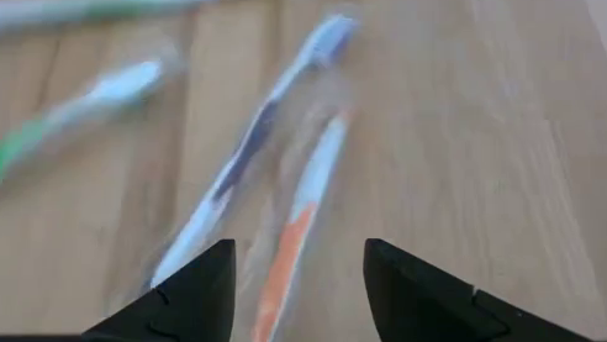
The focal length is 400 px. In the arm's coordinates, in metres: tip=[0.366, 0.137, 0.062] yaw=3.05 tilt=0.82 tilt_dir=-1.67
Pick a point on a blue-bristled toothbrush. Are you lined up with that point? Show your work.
Blue-bristled toothbrush: at (326, 42)
Where the gripper would land if lowered straight down: (285, 297)
Offset right in the image: about 0.025 m
Offset up in the image: about 0.129 m
Image right, in the arm's axes = (cos(yaw), sin(yaw)) = (cos(3.05), sin(3.05)) = (-0.996, 0.091)
Image up, in the arm's axes = (-sin(yaw), cos(yaw)) = (-0.091, -0.996)
Move = offset right * image right + offset up * image up = 0.025 * (-0.996, 0.091) + 0.129 * (-0.091, -0.996) = (-0.037, -0.126) m
Target = tip + move = (0.366, 0.137) + (-0.037, -0.126) = (0.329, 0.011) m
Distance to move = sqrt((-0.037)^2 + (-0.126)^2) = 0.131 m
Lined up (within 0.02 m)? 0.131 >= 0.02, so no
